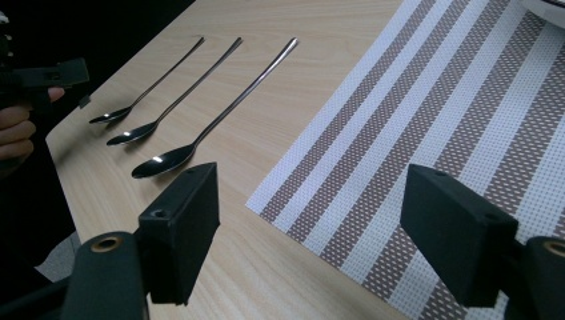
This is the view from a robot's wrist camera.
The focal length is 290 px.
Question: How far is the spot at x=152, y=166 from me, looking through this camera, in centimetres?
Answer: 22.2 centimetres.

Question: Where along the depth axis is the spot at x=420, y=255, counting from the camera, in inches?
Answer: 4.4 inches.

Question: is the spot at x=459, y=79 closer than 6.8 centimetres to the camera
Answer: No.

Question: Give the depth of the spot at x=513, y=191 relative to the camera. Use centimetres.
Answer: 11.0 centimetres.

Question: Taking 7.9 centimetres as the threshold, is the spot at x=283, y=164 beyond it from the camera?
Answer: Yes.

